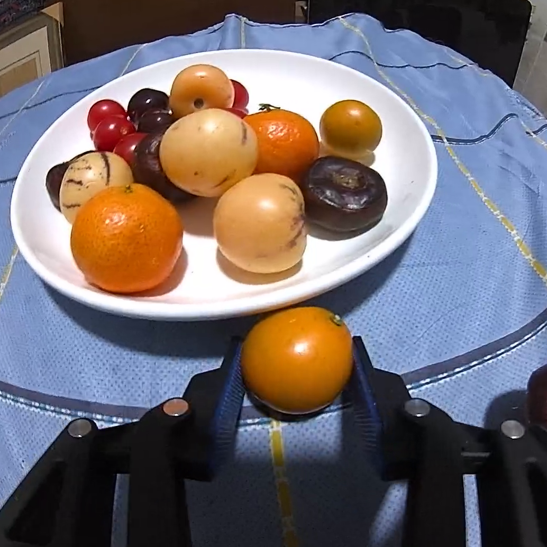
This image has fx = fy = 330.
Horizontally in the photo, is the path from the orange fruit at <128, 231> to the dark purple fruit at <345, 195> to the right or to the left? right
Taking the dark purple fruit at <345, 195> as the fixed target, in which direction, right or left, must the white plate at <201, 289> travel within the frame? right
I'm curious, is the dark purple fruit at <345, 195> narrower than 2 centimetres? Answer yes or no. no
